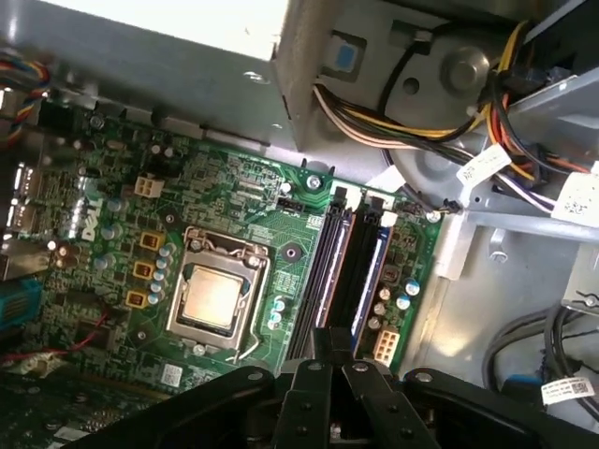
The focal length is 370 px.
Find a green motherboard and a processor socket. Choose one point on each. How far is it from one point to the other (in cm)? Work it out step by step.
Green motherboard: pixel (125, 194), depth ≈ 21.5 cm
Processor socket: pixel (219, 292), depth ≈ 21.8 cm
Offset in the image plane ≈ 7.9 cm
Depth offset = 21.8 − 21.5 = 0.3 cm
Total distance = √(offset in the image plane² + depth offset²) = √(7.9² + 0.3²) = 7.9 cm
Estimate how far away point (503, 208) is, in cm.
21.8
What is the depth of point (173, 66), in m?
0.099
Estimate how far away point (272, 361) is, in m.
0.226
